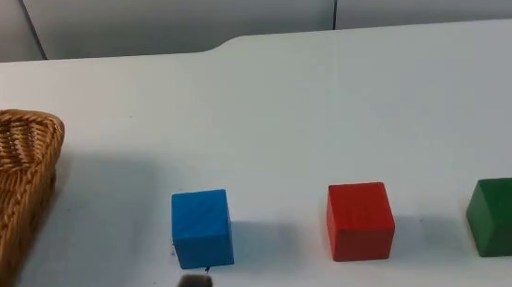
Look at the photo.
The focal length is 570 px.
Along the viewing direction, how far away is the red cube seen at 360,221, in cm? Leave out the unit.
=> 45.6
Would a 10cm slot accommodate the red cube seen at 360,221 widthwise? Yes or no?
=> yes
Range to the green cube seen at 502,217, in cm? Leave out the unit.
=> 45.0
